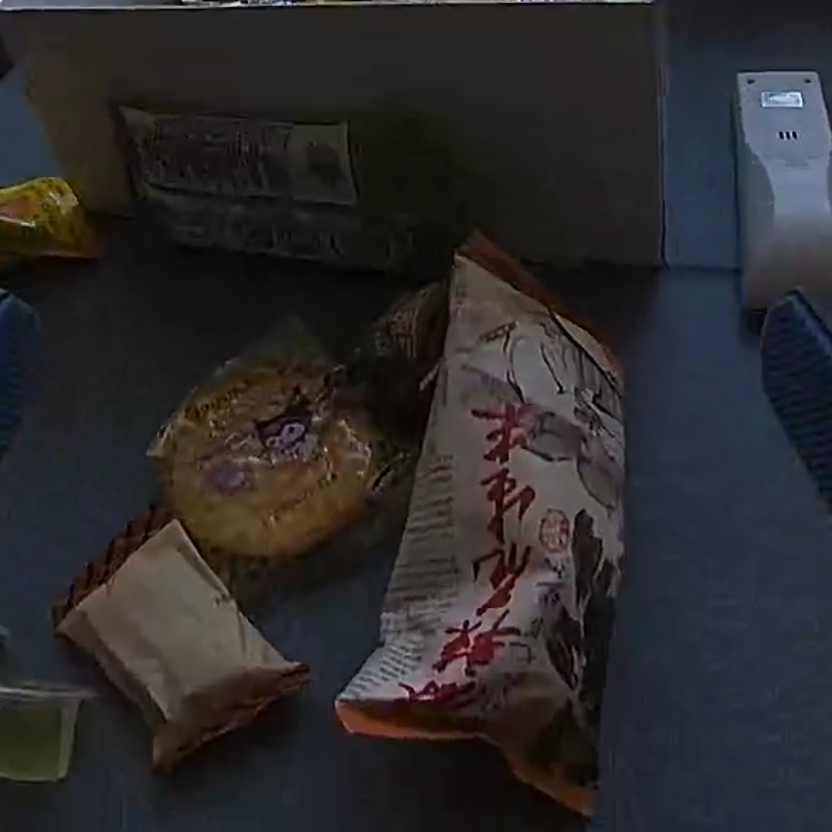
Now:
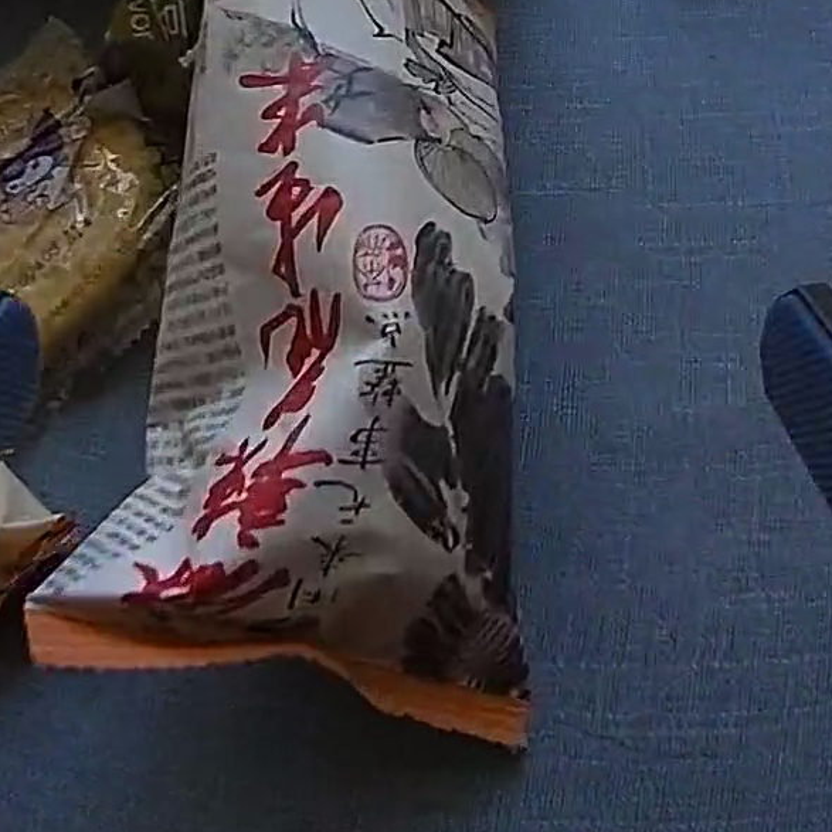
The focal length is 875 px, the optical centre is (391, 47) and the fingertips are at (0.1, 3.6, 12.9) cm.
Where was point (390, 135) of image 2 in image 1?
[563, 456]
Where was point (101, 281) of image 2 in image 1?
[345, 518]
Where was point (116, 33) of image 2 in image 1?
[365, 350]
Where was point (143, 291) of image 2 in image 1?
[370, 525]
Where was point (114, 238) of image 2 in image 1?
[355, 490]
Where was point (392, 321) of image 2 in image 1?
[559, 563]
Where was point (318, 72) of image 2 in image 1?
[523, 414]
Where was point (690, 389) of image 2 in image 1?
[726, 613]
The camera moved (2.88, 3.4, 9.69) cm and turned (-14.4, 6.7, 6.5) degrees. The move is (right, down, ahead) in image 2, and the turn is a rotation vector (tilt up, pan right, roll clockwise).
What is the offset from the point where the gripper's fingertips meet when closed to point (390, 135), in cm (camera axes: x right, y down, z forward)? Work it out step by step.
Same point in image 1: (563, 456)
Lens distortion: too large to triangulate
Depth by eye ~ 13.7 cm
Right of the camera = (x - centre x) * depth / focal length = (390 - 391) * 13.7 / 875 = 0.0 cm
Down from the camera = (y - centre y) * depth / focal length = (135 - 47) * 13.7 / 875 = 1.4 cm
From the fingertips = (right, down, depth) - fingertips = (0.0, 1.4, 13.7) - (0.1, 3.6, 12.9) = (-0.1, -2.2, 0.8) cm
If I closed now, would that point be between the fingertips? no
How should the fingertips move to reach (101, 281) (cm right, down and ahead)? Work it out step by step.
Same point in image 1: (345, 518)
Lens distortion: too large to triangulate
Depth by eye ~ 17.1 cm
Right of the camera ~ -6.1 cm
Down from the camera ~ 4.9 cm
From the fingertips = (right, down, depth) - fingertips = (-6.1, 4.9, 17.1) - (0.1, 3.6, 12.9) = (-6.2, 1.3, 4.2) cm
If I closed now, would that point be between the fingertips? no
